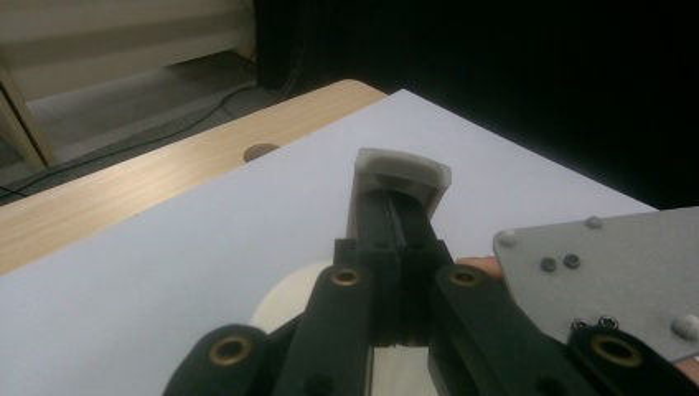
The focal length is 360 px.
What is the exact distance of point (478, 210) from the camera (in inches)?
14.31

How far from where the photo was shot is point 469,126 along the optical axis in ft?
1.598

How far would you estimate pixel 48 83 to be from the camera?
3.694 ft

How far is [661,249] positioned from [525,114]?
619 millimetres

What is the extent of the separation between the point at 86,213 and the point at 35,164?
1.185 meters

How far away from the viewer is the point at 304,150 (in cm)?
39.9

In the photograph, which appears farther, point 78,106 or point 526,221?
point 78,106

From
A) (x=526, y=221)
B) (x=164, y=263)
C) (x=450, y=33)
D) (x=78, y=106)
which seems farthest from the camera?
(x=78, y=106)

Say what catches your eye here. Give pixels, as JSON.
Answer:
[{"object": "lid", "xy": [399, 177]}]

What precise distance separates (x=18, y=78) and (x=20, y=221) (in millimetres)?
1096

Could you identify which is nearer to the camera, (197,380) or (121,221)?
(197,380)

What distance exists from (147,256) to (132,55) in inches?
51.84

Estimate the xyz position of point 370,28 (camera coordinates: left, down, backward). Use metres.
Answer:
(-0.052, -0.434, -0.914)

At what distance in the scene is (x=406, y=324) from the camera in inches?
3.24

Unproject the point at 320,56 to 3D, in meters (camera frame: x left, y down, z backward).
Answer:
(0.104, -0.505, -1.275)

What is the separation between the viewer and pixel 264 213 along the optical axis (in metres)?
0.323

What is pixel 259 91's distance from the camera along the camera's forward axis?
1.769m

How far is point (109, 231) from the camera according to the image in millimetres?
287
